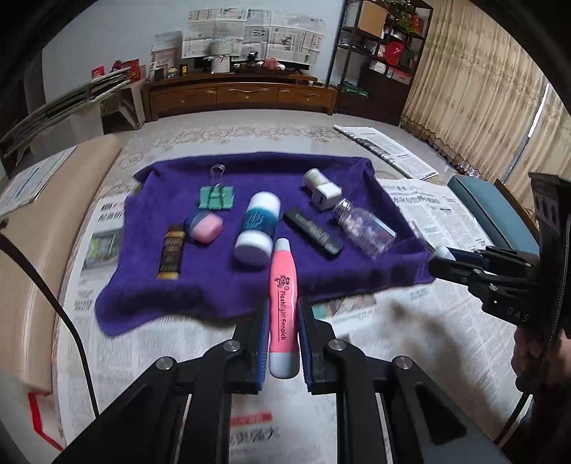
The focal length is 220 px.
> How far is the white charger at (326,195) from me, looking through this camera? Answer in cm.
26.7 cm.
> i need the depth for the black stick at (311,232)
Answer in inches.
9.6 in.
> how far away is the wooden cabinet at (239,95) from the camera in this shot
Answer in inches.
62.1 in.
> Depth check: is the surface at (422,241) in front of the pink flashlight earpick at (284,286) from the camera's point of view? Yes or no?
No.
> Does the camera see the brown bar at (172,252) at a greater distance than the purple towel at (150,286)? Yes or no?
Yes.
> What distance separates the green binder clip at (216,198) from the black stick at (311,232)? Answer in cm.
12.3 cm.
